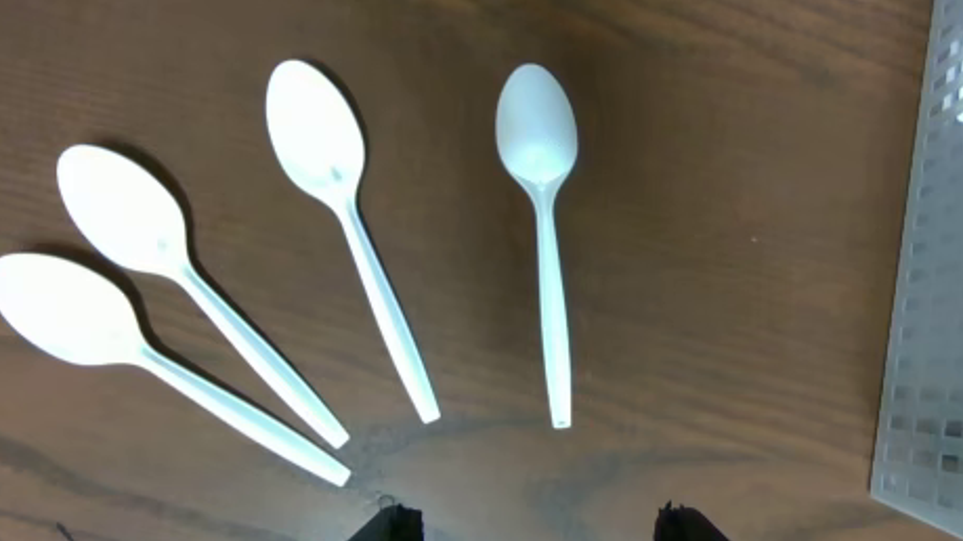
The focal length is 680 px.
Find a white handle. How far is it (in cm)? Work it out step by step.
Location: (259, 426)
Endpoints: (144, 358), (347, 480)
Size in the image = sqrt((347 - 144)^2 + (480 - 358)^2) = 237 px
Real size: about 10.1 cm
Distance = focal length * real size / size in the image = 680 * 10.1 / 237 = 29.0 cm
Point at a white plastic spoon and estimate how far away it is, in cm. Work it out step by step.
Location: (122, 206)
Endpoints: (65, 152), (347, 434)
Size in the image = sqrt((347 - 65)^2 + (434 - 152)^2) = 399 px
Real size: about 17.1 cm
Distance = focal length * real size / size in the image = 680 * 17.1 / 399 = 29.1 cm
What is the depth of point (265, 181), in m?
0.31
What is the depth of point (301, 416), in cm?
29.7
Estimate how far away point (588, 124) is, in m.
0.32
